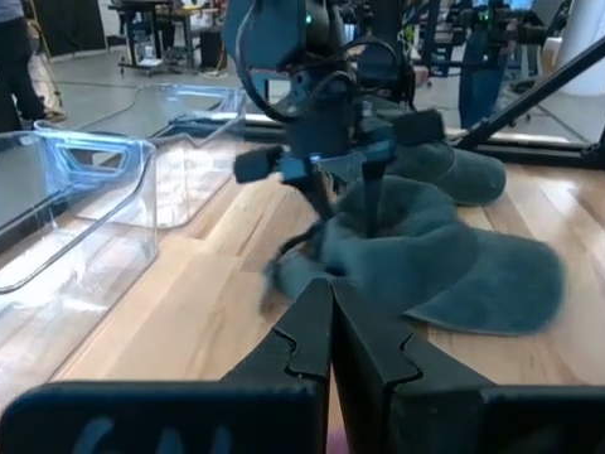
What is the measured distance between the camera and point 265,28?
270 millimetres

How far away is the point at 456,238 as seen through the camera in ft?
1.124

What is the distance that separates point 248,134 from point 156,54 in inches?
171.53

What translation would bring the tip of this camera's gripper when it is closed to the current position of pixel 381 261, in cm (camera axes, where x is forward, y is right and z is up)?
(21.8, 5.4, -0.8)

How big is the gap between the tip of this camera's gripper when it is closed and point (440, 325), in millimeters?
243

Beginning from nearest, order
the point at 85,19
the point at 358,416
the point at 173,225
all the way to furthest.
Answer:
the point at 358,416, the point at 173,225, the point at 85,19

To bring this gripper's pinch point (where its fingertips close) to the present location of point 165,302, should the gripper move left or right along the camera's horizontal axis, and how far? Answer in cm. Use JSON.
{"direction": "left", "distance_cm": 12.5}

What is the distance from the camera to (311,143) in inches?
12.77

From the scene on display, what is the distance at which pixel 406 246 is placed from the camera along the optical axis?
332 millimetres

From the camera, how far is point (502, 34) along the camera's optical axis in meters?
1.490

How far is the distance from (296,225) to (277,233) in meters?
0.028

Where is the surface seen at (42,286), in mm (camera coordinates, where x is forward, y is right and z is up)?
(356, -230, -53)

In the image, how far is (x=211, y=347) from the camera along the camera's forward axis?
30.0 centimetres

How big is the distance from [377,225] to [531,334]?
0.152m

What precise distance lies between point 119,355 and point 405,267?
0.226 meters

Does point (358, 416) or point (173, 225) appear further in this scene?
point (173, 225)

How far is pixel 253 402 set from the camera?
34mm

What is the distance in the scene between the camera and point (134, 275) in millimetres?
372

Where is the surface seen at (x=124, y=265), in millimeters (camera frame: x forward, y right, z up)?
(383, -169, -36)

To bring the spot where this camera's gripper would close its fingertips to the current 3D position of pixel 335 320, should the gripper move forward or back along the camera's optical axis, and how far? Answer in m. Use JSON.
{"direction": "back", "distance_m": 0.024}

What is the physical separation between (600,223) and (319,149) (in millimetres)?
368

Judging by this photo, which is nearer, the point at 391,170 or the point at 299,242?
the point at 299,242

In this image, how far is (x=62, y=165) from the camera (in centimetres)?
45.7

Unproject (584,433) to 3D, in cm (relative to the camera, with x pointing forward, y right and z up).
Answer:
(3.7, 2.6, -1.9)

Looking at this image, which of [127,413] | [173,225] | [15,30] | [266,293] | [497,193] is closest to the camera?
[127,413]

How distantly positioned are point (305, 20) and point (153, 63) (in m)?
4.790

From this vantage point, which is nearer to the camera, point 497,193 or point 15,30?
point 497,193
